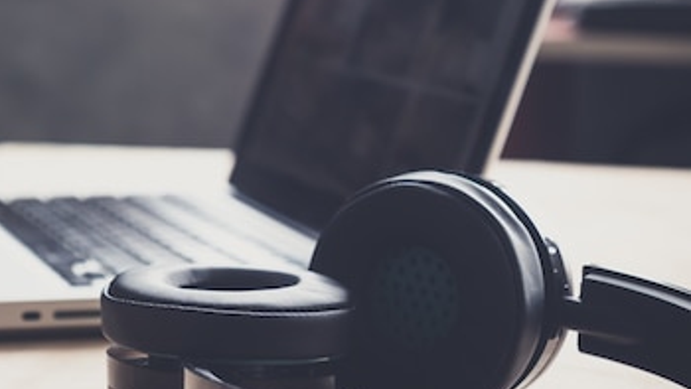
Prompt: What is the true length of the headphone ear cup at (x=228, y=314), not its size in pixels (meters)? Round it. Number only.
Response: 0.07

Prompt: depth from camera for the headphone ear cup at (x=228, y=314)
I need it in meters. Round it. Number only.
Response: 0.66

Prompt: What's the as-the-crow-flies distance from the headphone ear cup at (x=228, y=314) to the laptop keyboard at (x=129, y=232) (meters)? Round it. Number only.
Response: 0.31

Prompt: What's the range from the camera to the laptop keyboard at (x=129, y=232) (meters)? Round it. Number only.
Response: 0.97

